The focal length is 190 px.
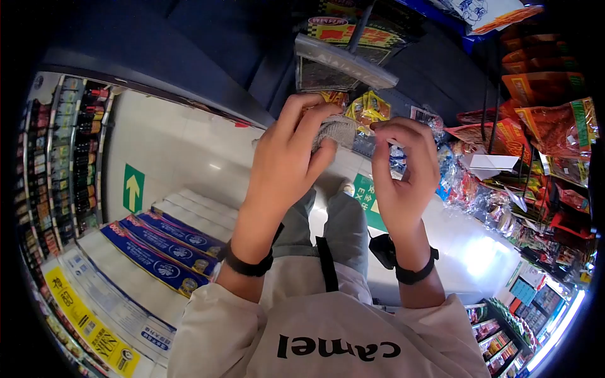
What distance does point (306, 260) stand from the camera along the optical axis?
1.426ft

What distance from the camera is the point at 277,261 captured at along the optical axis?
1.423ft

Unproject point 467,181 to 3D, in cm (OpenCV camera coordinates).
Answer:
(107.3, -4.2, 98.3)

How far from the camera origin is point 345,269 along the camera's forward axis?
1.533 ft

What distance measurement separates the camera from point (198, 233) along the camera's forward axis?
809 mm

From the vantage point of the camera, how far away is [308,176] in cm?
18.4

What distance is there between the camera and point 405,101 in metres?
0.922

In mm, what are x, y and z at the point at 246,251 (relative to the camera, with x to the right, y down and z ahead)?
(-72, 74, 207)

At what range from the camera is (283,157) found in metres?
0.162

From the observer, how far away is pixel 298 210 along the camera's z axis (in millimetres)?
839

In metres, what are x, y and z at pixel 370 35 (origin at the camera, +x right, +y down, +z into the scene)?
(0.086, -0.212, 0.199)

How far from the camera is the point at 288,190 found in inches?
7.17
